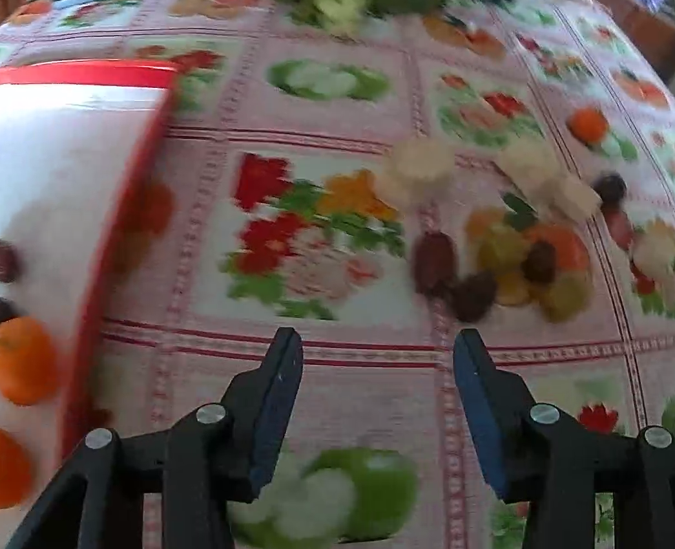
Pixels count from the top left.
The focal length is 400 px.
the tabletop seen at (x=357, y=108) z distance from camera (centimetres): 24
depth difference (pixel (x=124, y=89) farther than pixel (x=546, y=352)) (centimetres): 3
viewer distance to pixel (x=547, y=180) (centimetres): 21
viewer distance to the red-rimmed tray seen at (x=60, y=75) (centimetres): 20
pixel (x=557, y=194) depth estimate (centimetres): 21
